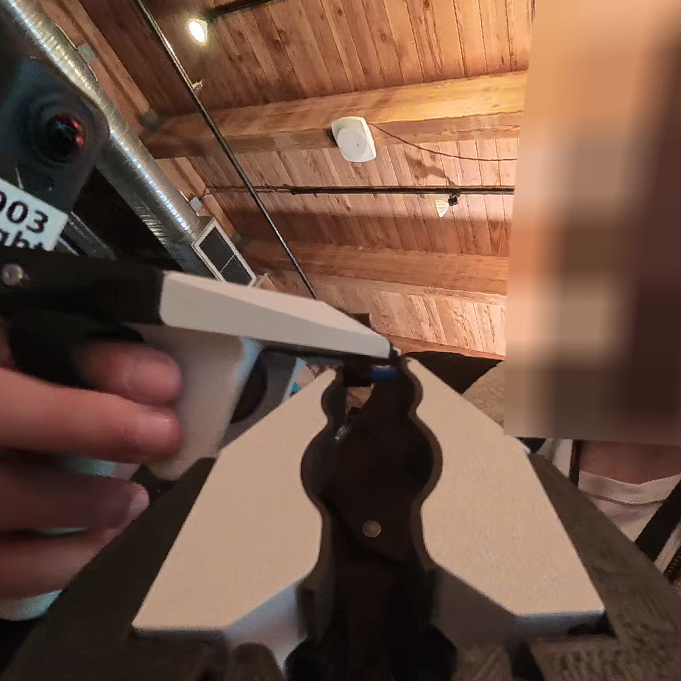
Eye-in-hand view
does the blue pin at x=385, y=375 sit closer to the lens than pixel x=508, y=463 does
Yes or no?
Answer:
no
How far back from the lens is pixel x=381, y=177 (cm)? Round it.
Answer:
roughly 350 cm
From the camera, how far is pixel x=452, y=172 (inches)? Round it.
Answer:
roughly 122 in
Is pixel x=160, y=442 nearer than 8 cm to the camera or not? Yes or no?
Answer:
no
